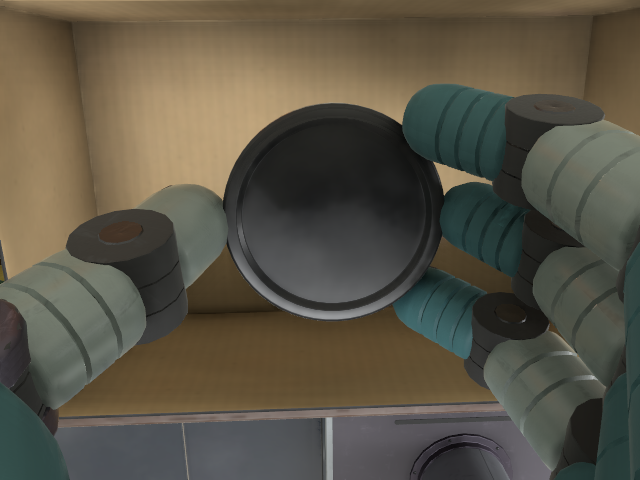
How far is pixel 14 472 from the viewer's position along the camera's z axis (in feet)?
0.321

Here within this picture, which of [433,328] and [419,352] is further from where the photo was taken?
[419,352]

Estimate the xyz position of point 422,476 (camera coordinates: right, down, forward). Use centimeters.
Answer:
(19.7, 45.6, 105.9)

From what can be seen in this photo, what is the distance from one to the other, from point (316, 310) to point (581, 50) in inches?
9.72

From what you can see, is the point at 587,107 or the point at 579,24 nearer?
the point at 587,107

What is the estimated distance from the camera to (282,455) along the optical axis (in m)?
1.385

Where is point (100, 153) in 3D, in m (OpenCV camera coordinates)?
(-0.135, -0.053, 0.338)

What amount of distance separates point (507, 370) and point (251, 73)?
0.230 metres

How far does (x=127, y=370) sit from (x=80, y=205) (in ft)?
0.329

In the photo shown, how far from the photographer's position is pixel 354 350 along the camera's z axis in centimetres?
32.0

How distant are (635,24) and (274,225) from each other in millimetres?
227

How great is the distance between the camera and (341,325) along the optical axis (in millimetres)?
352

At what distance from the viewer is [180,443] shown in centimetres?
136.3

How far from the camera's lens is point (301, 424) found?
136.1cm

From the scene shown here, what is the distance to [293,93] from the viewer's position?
0.332 m

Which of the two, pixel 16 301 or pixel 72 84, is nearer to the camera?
pixel 16 301

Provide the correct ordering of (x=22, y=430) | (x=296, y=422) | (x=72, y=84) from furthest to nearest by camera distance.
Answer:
(x=296, y=422) > (x=72, y=84) > (x=22, y=430)

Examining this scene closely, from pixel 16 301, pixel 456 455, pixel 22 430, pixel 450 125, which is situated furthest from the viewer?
pixel 456 455

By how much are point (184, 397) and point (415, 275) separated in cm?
14.2

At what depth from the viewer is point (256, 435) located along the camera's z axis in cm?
136.5

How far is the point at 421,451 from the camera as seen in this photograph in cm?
106.5

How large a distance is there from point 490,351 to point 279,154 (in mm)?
99

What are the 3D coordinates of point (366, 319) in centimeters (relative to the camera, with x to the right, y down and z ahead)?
(3.0, 5.2, 35.9)
